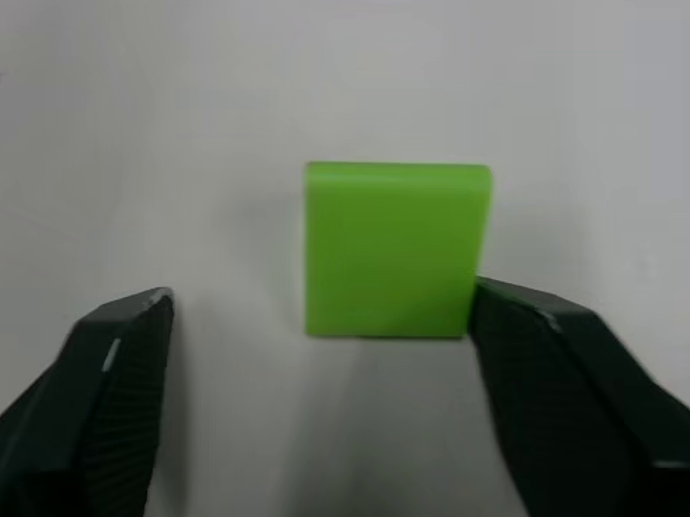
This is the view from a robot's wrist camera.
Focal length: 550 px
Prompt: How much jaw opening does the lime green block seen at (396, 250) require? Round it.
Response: 3 cm

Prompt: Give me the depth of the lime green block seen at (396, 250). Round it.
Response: 9 cm

